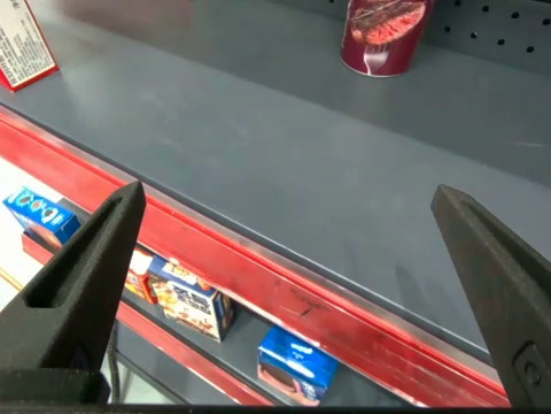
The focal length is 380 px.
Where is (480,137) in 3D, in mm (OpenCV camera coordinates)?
(176, -60, 326)

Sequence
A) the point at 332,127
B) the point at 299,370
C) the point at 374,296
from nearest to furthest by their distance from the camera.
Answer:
the point at 374,296 → the point at 332,127 → the point at 299,370

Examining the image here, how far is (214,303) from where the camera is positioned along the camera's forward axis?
1.583 ft

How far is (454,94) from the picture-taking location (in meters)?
0.356

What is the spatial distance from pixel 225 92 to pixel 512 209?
253mm

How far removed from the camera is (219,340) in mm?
550

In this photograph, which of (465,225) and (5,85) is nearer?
(465,225)

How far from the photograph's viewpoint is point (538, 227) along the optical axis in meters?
0.275

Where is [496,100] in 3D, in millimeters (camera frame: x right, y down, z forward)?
(206, -99, 353)

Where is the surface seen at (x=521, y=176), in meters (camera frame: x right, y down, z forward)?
(0.196, -0.024, 0.302)

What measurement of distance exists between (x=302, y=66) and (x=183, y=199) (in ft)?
0.626

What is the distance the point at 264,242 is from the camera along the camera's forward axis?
0.256 metres

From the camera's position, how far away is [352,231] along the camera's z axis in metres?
0.264

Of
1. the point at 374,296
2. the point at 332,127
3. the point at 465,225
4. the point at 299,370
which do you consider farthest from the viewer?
the point at 299,370

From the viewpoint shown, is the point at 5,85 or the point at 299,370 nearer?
the point at 5,85

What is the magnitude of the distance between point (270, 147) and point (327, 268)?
0.113m

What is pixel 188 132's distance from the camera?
1.022 feet

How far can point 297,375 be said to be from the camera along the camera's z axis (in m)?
0.446

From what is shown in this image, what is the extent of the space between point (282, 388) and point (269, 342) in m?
0.082

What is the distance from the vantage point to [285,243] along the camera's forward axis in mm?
254

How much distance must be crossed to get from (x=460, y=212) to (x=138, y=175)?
23.7 centimetres

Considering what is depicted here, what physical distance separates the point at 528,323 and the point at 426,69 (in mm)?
349
